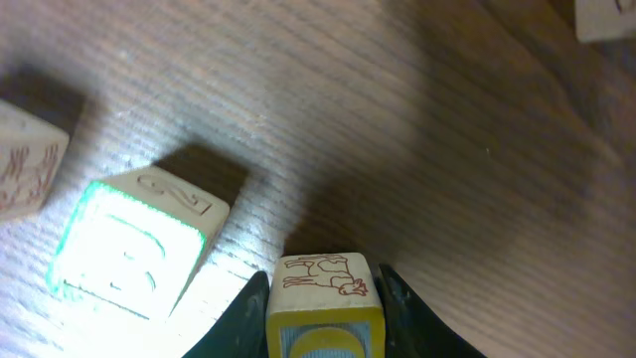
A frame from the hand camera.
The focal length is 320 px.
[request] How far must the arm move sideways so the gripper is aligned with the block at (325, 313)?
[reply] Right 0.3 cm.
